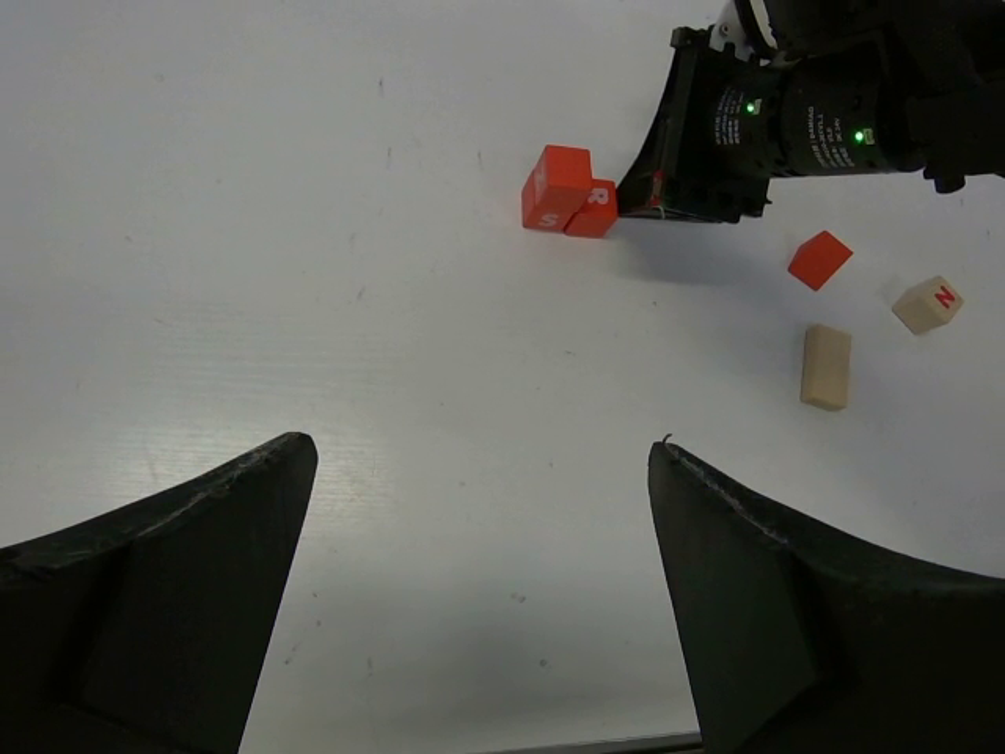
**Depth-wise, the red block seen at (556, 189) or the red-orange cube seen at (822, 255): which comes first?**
red block

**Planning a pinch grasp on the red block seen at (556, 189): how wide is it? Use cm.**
3.8

